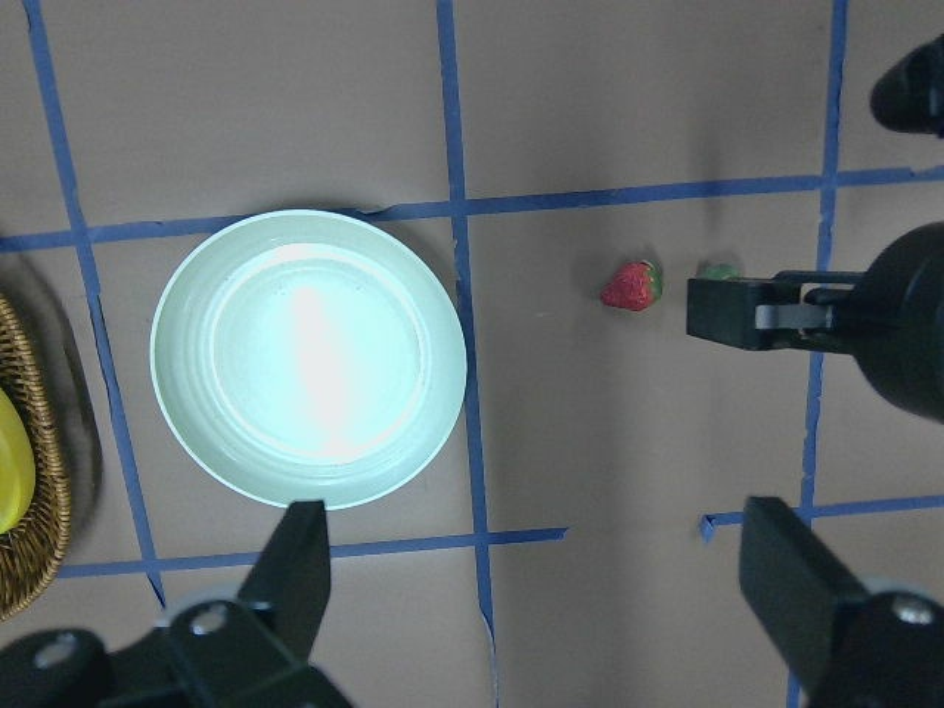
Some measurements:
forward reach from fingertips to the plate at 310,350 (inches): 11
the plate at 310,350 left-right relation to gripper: left
